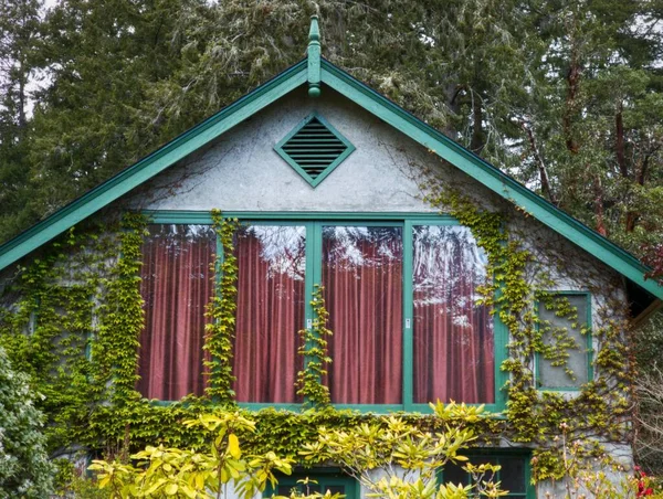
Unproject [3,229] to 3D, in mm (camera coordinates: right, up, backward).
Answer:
(-10434, 651, -24969)

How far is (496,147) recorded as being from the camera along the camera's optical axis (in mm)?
18219

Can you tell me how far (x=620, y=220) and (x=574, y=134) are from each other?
2.03 meters

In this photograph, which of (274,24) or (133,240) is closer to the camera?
(133,240)

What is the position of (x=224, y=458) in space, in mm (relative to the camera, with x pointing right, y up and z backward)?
(-655, -1285, -4812)

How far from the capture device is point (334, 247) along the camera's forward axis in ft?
31.4

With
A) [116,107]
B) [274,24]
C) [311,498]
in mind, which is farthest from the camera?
[116,107]

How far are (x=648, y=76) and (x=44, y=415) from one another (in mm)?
19111

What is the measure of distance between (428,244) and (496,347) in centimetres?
148

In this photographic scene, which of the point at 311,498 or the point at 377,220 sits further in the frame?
the point at 377,220

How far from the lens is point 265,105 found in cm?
927

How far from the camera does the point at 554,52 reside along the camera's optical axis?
78.7ft

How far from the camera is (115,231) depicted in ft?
31.4

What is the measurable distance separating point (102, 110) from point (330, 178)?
15848mm

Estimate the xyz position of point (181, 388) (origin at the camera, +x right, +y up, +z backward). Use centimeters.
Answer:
(-179, -166, -938)

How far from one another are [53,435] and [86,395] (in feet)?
1.86

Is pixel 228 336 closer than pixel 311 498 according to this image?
No

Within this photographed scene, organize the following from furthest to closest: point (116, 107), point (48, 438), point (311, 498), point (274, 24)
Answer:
point (116, 107) > point (274, 24) > point (48, 438) > point (311, 498)

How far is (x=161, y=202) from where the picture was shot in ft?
31.6

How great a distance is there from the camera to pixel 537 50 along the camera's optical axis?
20422 millimetres

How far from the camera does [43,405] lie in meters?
9.15

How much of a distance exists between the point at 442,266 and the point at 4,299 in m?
5.33

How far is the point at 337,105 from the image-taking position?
384 inches
